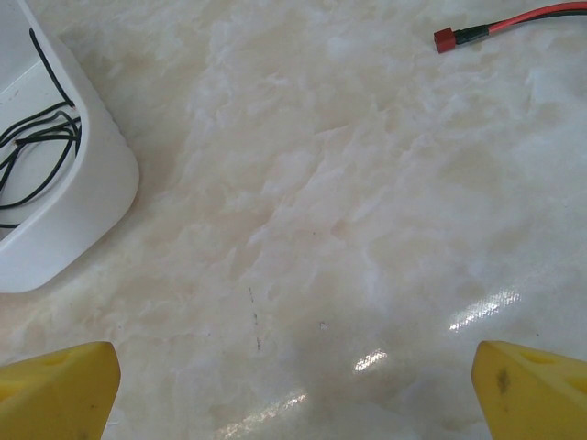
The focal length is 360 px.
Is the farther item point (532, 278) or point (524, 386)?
point (532, 278)

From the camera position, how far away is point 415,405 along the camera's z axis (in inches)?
7.08

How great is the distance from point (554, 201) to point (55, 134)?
0.37 meters

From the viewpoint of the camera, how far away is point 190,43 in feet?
0.99

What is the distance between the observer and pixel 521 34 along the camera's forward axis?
0.22m

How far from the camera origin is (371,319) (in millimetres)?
198

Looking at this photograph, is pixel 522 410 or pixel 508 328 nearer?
pixel 522 410

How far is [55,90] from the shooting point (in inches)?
13.00

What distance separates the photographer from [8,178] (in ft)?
1.03

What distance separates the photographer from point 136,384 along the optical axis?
22.6 centimetres

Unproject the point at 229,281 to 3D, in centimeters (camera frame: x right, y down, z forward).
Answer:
(-4.0, 3.7, 22.9)

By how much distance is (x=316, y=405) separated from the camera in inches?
7.59

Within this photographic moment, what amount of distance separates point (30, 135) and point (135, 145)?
110 mm

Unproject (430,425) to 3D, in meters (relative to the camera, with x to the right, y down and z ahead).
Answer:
(0.067, 0.099, 0.175)

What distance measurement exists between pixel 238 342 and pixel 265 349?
0.057 feet

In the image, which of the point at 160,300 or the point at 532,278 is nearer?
the point at 532,278

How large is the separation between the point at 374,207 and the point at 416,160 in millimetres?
38

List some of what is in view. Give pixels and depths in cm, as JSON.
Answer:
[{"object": "desk", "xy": [321, 183], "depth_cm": 23.0}]
